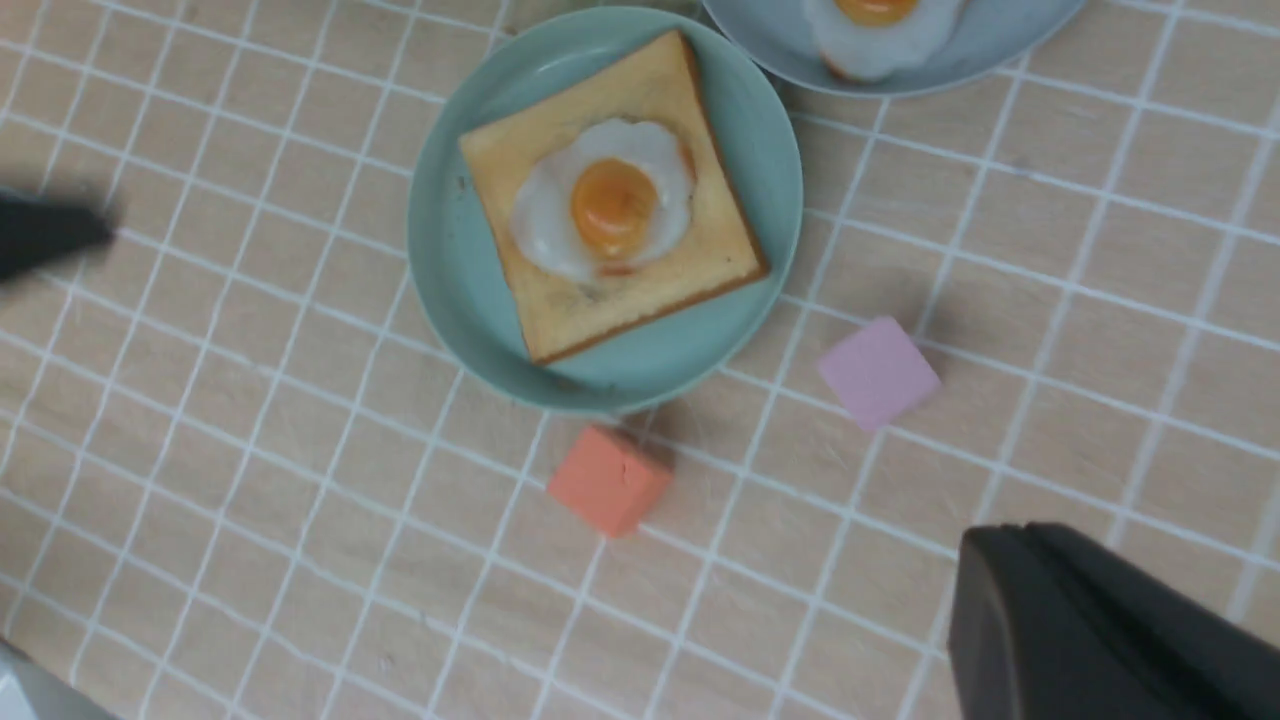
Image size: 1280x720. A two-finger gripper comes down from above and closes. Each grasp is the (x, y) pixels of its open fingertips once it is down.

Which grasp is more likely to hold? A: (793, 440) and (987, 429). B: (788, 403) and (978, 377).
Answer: B

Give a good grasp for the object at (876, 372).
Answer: [[820, 418], [939, 339]]

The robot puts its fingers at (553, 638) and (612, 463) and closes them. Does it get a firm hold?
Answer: No

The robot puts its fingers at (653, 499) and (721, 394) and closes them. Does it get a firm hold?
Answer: No

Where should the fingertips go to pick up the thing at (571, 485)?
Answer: [[568, 442], [672, 519]]

